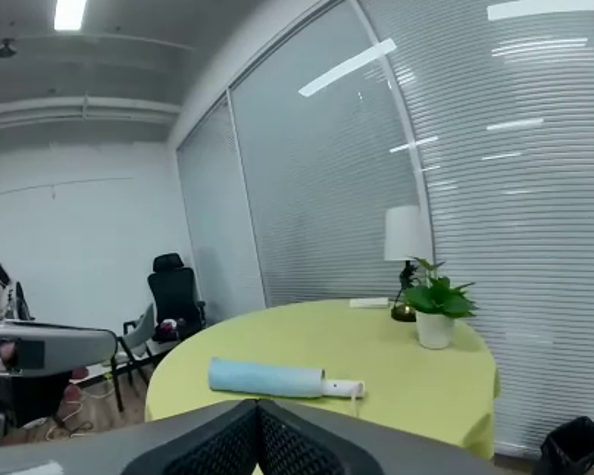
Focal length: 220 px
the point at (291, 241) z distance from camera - 4.6 ft
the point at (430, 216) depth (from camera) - 3.0 ft
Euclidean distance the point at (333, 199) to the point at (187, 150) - 5.9 ft
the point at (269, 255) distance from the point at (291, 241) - 0.7 ft
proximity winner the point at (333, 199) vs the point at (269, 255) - the point at (333, 199)
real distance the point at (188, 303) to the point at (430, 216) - 7.4 ft
